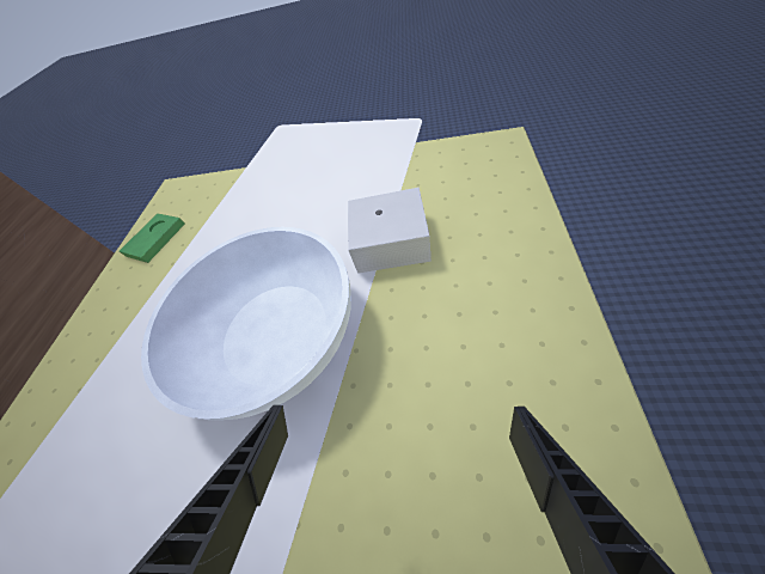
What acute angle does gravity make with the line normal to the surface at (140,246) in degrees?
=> 1 deg
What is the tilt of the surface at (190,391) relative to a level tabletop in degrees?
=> 62 deg
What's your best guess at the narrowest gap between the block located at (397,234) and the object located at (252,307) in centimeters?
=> 1.4 cm
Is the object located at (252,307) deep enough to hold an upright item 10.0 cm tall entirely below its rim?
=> no
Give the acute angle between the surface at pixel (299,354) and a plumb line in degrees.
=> 90 deg
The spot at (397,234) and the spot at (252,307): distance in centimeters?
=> 15.0 cm
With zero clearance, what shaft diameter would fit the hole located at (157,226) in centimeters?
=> 2.0 cm
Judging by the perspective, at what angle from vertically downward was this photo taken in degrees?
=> 35 deg
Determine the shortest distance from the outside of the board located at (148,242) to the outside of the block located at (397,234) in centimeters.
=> 23.1 cm
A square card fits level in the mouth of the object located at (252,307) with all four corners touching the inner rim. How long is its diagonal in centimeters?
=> 15.0 cm
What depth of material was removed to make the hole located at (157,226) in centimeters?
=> 0.3 cm
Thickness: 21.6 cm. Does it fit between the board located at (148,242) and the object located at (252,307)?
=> no
